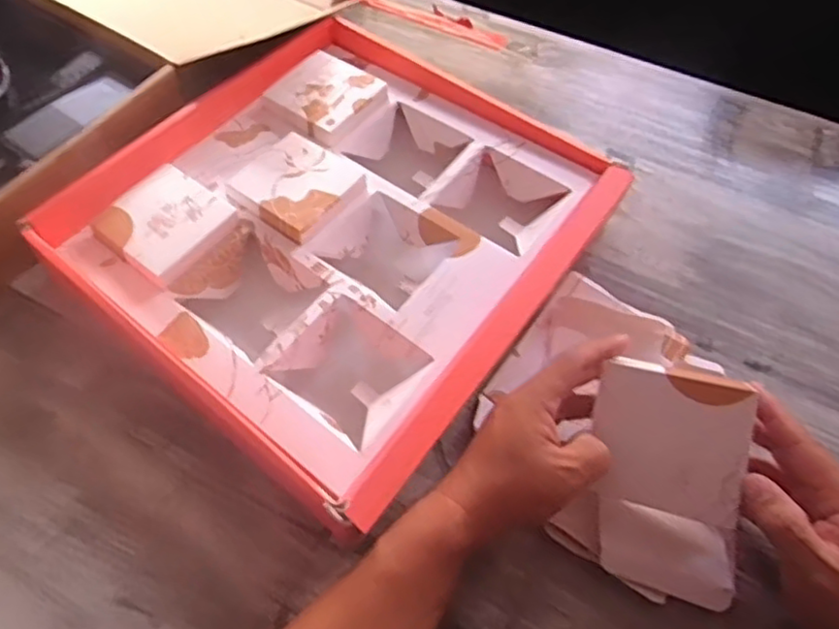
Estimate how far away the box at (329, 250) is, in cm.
55.6
